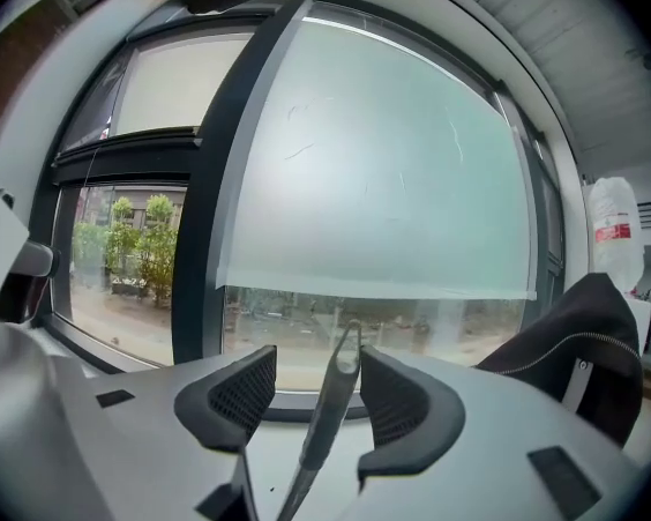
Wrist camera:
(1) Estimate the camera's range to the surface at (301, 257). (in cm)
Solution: 45.9 cm
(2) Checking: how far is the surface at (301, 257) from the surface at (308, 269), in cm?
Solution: 3.9 cm
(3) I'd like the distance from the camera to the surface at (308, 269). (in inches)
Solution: 18.3 in
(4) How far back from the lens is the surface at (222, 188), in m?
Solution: 0.323 m
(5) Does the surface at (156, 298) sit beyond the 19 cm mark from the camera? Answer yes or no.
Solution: yes
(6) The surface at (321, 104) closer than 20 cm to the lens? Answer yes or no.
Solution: no
